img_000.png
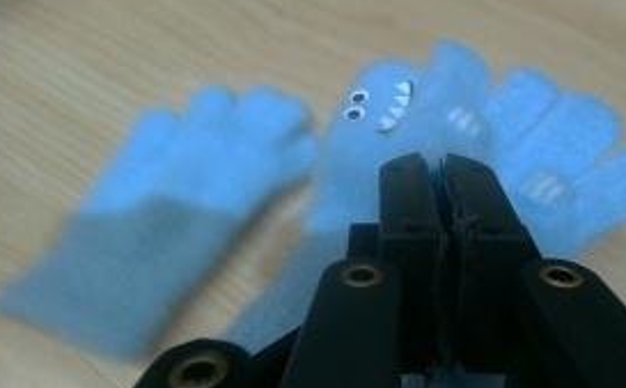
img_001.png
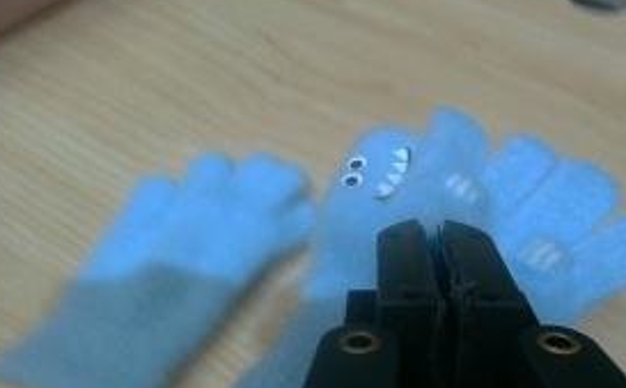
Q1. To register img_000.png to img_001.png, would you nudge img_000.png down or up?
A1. Down

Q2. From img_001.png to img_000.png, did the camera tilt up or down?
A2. Down

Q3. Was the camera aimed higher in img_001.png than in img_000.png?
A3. Yes

